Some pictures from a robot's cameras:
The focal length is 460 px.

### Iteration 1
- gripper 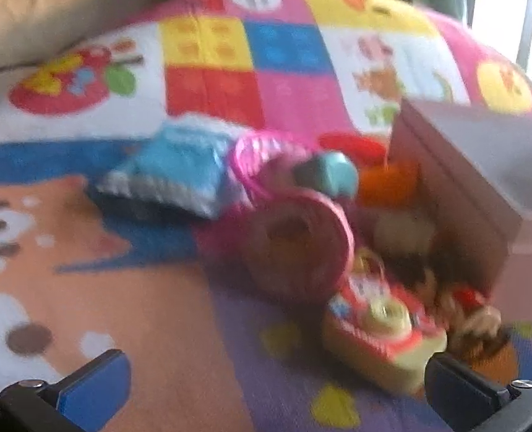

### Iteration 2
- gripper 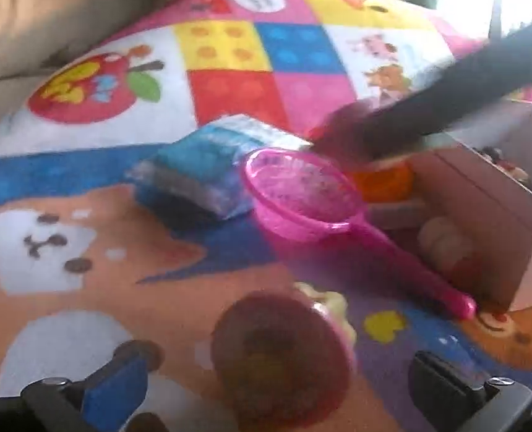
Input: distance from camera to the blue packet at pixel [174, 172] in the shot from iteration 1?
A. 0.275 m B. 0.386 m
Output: A. 0.275 m
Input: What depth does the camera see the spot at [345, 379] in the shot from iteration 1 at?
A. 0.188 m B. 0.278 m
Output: A. 0.188 m
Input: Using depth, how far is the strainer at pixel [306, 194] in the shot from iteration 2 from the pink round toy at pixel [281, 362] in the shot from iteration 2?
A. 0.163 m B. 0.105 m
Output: A. 0.163 m
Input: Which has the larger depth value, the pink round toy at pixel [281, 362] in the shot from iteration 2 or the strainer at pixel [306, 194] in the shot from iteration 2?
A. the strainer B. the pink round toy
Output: A. the strainer
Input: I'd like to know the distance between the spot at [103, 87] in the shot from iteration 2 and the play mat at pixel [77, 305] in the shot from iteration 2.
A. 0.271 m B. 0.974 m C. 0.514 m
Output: A. 0.271 m
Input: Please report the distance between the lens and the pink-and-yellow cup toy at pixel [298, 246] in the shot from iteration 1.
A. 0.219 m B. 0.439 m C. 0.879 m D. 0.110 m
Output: A. 0.219 m
